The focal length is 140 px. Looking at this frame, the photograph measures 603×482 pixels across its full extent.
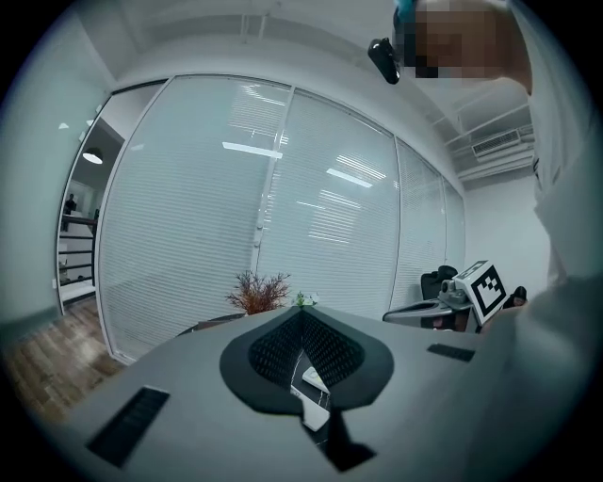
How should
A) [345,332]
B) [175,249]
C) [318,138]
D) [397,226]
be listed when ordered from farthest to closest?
1. [397,226]
2. [318,138]
3. [175,249]
4. [345,332]

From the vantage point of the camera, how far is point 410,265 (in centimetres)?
108.5

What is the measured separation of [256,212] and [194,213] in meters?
0.341

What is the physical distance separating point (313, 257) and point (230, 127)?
971 mm

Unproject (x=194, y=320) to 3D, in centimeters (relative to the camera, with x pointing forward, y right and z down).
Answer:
(62.1, -59.2, 45.3)

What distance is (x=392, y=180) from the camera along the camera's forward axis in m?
1.056

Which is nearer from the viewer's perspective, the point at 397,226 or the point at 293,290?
the point at 293,290

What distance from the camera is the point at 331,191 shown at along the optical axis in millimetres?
879

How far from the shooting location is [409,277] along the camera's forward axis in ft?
3.546

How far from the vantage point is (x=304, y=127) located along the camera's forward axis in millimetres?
847

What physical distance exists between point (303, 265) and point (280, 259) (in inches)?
5.61

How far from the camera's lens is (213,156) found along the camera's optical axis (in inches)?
26.76

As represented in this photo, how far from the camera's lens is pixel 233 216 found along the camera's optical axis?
0.714 m

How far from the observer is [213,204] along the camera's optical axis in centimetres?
68.3

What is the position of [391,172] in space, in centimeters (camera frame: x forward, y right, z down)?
(106.0, 79.6, -58.9)

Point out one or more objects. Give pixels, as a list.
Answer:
- white remote [315,380]

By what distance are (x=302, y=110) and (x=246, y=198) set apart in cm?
81.3

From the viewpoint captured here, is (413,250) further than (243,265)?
Yes
